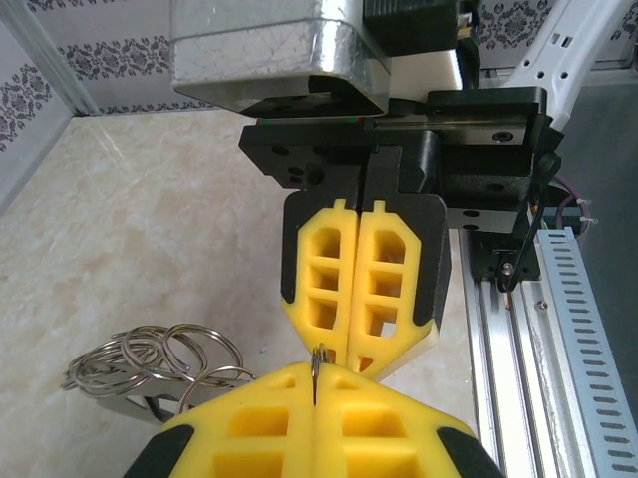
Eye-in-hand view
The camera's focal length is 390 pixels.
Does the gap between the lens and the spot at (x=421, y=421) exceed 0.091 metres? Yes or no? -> no
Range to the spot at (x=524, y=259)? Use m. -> 0.429 metres
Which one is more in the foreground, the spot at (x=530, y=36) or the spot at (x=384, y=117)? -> the spot at (x=384, y=117)
